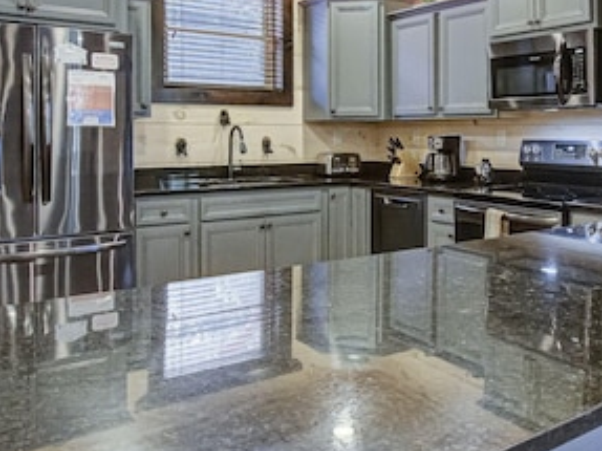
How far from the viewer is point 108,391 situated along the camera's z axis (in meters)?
0.95

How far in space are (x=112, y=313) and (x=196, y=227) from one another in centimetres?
300

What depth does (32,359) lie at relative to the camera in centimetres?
110

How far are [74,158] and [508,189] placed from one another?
2.33 metres

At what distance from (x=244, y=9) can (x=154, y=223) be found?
185 centimetres

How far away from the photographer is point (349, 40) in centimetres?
503

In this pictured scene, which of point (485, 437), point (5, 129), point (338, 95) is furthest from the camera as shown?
point (338, 95)

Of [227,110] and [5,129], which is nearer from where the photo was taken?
[5,129]

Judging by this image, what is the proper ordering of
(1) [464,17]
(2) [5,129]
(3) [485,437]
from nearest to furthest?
(3) [485,437], (2) [5,129], (1) [464,17]

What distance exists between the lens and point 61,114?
365 cm

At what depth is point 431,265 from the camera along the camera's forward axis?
1.70 meters

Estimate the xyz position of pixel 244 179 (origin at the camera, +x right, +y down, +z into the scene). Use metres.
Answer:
(-0.37, -0.33, 5.11)

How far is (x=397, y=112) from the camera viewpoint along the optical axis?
492 centimetres

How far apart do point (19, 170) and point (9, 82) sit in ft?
1.34

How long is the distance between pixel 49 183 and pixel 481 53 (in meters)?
2.51

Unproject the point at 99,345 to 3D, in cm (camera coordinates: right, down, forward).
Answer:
(-30, 18, 116)

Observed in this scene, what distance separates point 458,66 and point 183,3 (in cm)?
190

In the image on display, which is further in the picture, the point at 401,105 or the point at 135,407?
the point at 401,105

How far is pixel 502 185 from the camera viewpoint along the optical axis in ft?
14.5

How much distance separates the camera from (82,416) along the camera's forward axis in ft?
2.85

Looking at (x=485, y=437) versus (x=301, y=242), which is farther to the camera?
(x=301, y=242)

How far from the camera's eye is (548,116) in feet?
13.6

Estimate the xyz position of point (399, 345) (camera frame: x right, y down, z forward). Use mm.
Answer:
(154, 183, 1089)
